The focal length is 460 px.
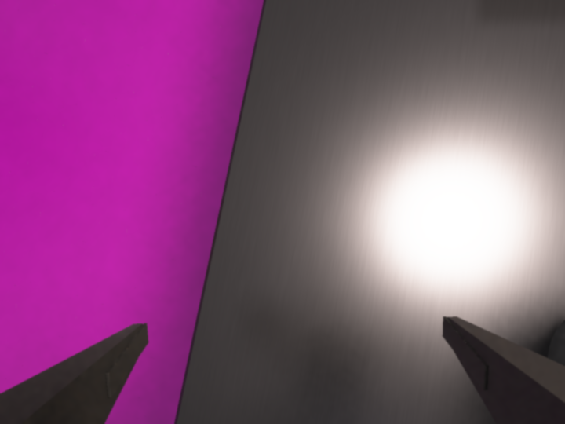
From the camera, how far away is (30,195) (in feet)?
3.36

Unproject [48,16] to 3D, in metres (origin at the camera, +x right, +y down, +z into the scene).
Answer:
(-0.553, -0.460, 1.085)

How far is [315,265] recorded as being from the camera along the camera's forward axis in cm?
23.4

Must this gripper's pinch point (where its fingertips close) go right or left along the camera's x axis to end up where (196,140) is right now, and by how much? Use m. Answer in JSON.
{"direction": "left", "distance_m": 0.191}

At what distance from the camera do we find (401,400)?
8.71 inches

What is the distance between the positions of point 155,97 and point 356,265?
903 millimetres

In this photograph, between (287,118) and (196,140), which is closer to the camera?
(287,118)

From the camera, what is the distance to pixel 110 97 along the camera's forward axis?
3.410ft

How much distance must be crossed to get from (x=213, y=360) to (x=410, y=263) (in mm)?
110

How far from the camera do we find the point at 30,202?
40.28 inches

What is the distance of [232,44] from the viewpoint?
3.371 feet

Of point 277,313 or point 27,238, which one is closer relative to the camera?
point 277,313

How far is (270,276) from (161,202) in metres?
0.80

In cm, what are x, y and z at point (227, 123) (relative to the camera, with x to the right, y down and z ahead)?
(-12.1, -19.2, 100.2)

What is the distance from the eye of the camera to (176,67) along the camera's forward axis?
1033 millimetres

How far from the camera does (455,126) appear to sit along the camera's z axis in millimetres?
237

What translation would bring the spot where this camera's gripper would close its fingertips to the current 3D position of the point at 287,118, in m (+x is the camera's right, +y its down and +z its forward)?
(-0.001, -0.086, 0.105)

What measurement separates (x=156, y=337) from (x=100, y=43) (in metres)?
0.68

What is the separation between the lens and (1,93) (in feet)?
3.51

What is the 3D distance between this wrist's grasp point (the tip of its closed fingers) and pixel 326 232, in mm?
100

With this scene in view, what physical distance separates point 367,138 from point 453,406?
0.14 meters

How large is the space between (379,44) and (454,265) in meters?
0.12

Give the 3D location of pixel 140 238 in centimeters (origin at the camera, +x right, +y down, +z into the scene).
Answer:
(-30.5, 5.6, 98.6)
